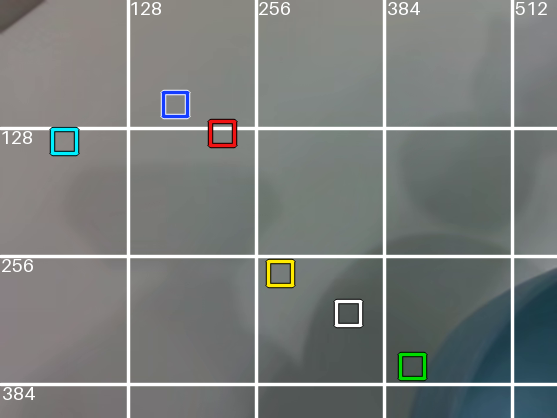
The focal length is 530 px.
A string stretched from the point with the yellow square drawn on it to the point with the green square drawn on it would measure 7.5 centimeters.
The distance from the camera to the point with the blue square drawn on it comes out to 28.6 centimeters.
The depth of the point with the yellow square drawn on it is 26.0 centimeters.
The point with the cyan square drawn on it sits 27.8 centimeters from the camera.
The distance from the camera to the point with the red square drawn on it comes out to 28.2 centimeters.
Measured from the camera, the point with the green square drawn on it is 24.8 centimeters away.
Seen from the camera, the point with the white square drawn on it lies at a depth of 25.5 centimeters.
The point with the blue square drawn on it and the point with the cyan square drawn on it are 6.0 centimeters apart.
